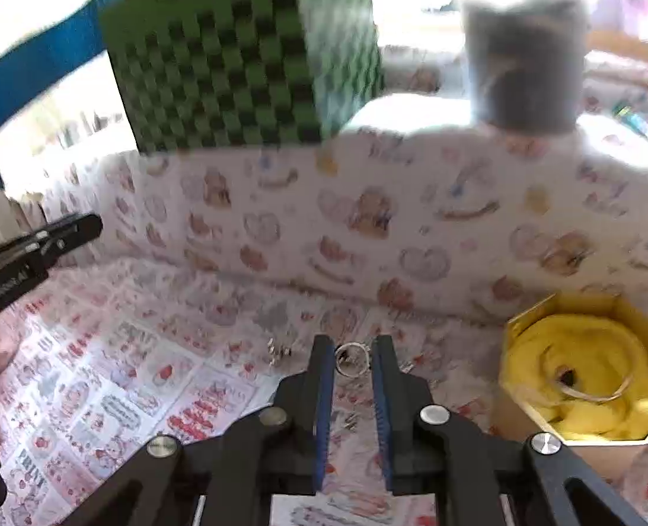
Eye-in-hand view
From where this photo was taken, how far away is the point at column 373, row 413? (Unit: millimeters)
214
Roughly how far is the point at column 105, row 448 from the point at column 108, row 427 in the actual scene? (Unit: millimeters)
18
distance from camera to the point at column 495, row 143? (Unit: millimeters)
176
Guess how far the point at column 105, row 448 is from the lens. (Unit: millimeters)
205
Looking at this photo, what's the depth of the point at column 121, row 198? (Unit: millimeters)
367
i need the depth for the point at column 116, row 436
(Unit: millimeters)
214
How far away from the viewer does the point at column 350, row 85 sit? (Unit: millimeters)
220
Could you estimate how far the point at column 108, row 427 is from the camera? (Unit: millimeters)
220
